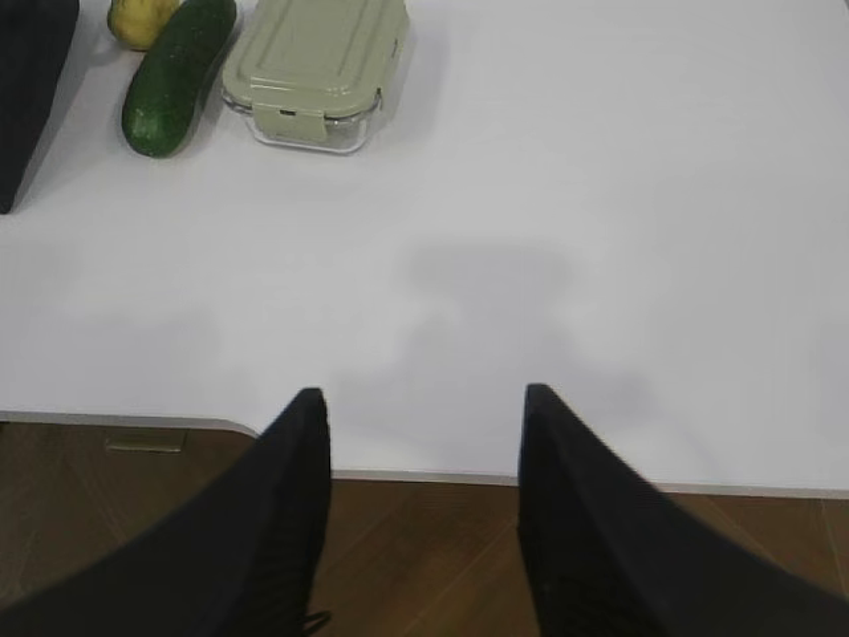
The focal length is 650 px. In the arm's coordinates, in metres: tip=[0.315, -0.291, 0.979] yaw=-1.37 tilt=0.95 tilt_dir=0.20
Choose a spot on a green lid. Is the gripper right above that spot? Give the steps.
Green lid: pixel (311, 60)
Where the gripper would land: (418, 578)
Gap right in the picture ~ -0.064 m
Gap up in the picture ~ 0.299 m
Picture right, in the arm's axes = (cos(yaw), sin(yaw)) = (cos(-1.37), sin(-1.37)) = (0.199, -0.980)
Picture up, in the arm's axes = (-sin(yaw), cos(yaw)) = (0.980, 0.199)
Move = gap right * picture right + gap up * picture up = -0.064 * (0.199, -0.980) + 0.299 * (0.980, 0.199) = (0.280, 0.122) m
Goal = tip + move = (0.315, -0.291) + (0.280, 0.122) = (0.595, -0.169) m
Distance to move = sqrt(0.280**2 + 0.122**2) = 0.305 m
Lined up (within 0.02 m)? 0.305 >= 0.02, so no
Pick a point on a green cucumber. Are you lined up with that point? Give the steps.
Green cucumber: pixel (166, 92)
Where the gripper would land: (418, 578)
Gap right in the picture ~ -0.161 m
Gap up in the picture ~ 0.294 m
Picture right, in the arm's axes = (cos(yaw), sin(yaw)) = (cos(-1.37), sin(-1.37)) = (0.199, -0.980)
Picture up, in the arm's axes = (-sin(yaw), cos(yaw)) = (0.980, 0.199)
Move = gap right * picture right + gap up * picture up = -0.161 * (0.199, -0.980) + 0.294 * (0.980, 0.199) = (0.256, 0.216) m
Goal = tip + move = (0.315, -0.291) + (0.256, 0.216) = (0.571, -0.075) m
Distance to move = sqrt(0.256**2 + 0.216**2) = 0.335 m
Lined up (within 0.02 m)? 0.335 >= 0.02, so no
